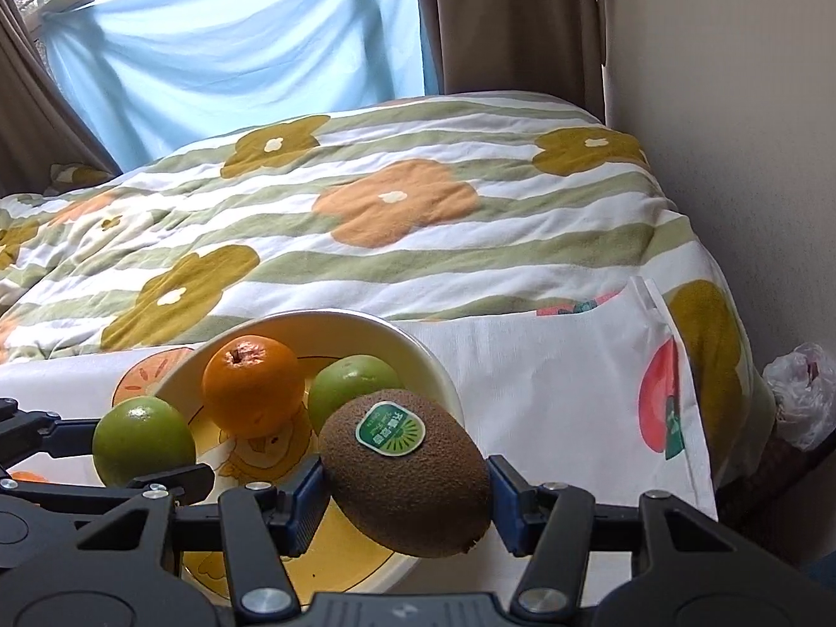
Were the wrist camera rolled upside down about its lens axis, would the kiwi show up to the left or right of the smaller mandarin located at (254, 384)?
=> left
If the arm must stay on the far side of the smaller mandarin located at (254, 384) from the kiwi, which side of the smaller mandarin located at (254, 384) should it be on, left or right?
=> left
If you scatter-plot the objects' pixel coordinates on matplotlib's default y-up axes without inverting them, which of the smaller mandarin located at (254, 384) or the kiwi is plotted higher?
=> the kiwi
Suppose the wrist-camera picture is spun 180 degrees. Of the smaller mandarin located at (254, 384) or the kiwi, which ends up closer to the image's top?
=> the kiwi
